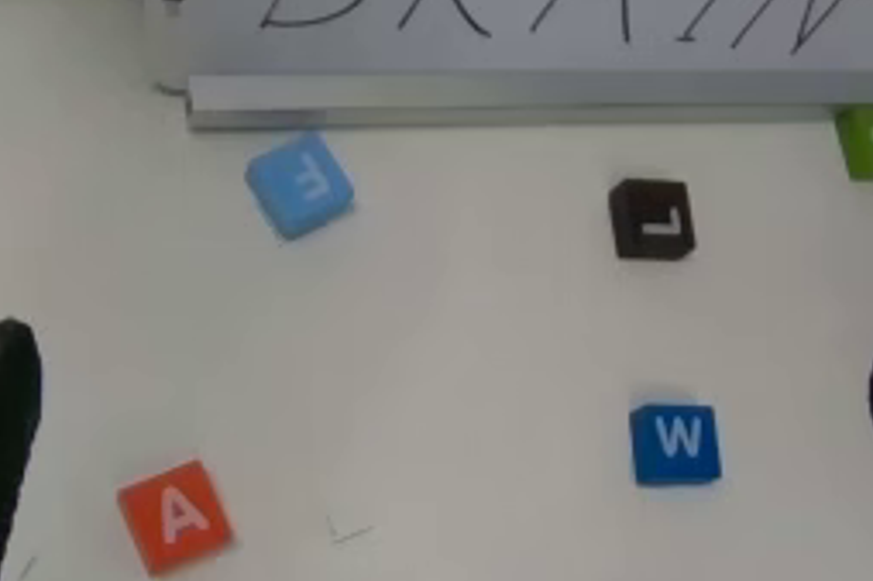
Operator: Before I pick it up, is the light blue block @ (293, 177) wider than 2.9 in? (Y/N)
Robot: N
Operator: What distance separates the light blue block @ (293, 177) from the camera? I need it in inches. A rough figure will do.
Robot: 16
